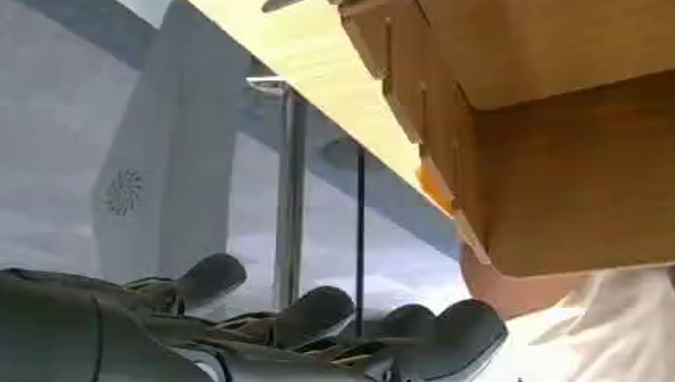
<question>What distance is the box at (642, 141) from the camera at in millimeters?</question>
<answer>approx. 217 mm</answer>
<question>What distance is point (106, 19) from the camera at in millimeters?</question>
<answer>approx. 1660 mm</answer>
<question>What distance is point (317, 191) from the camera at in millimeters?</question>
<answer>approx. 2802 mm</answer>
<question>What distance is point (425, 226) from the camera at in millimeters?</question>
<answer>approx. 3262 mm</answer>
